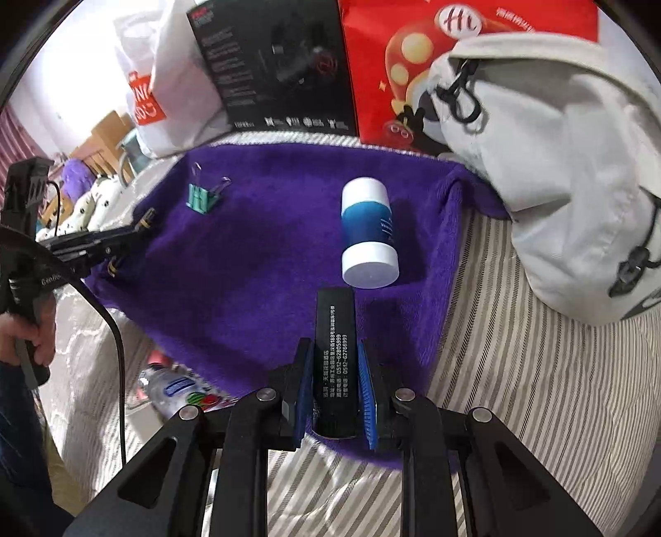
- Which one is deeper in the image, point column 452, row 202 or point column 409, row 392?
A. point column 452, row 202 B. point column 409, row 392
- A. point column 452, row 202
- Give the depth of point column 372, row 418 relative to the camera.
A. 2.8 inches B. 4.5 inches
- A. 2.8 inches
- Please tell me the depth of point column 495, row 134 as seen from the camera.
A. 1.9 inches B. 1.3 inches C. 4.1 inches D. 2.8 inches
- C. 4.1 inches
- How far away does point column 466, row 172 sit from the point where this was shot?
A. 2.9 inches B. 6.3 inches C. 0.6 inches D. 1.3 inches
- B. 6.3 inches
